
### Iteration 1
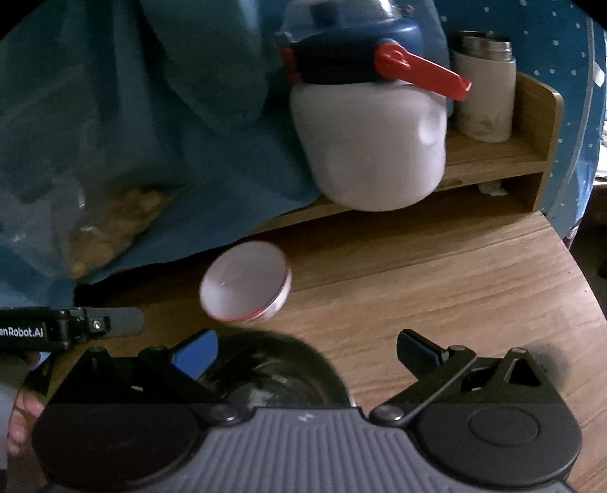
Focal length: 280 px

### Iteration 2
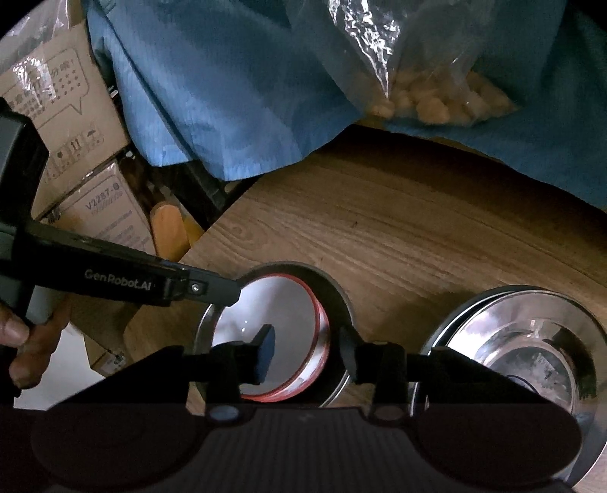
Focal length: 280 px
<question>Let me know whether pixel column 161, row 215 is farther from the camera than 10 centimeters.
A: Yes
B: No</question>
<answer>A</answer>
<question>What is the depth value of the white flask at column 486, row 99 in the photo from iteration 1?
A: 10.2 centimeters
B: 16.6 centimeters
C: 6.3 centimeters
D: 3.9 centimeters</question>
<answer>B</answer>
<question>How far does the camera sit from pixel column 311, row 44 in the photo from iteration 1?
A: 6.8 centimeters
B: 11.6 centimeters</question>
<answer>B</answer>
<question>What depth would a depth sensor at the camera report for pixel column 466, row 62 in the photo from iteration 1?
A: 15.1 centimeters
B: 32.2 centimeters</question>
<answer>A</answer>
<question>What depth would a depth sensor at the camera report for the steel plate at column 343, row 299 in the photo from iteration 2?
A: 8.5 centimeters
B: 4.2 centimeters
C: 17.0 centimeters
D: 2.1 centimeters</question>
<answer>C</answer>
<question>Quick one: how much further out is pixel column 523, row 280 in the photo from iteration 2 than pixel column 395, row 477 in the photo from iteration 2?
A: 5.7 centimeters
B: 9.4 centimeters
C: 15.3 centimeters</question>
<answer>C</answer>
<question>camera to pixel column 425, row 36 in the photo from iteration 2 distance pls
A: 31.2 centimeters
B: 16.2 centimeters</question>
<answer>B</answer>
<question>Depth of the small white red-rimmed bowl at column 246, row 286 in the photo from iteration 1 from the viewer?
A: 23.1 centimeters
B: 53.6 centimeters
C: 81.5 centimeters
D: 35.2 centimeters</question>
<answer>A</answer>
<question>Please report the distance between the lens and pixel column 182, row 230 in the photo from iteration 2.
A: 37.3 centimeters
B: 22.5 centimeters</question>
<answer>A</answer>
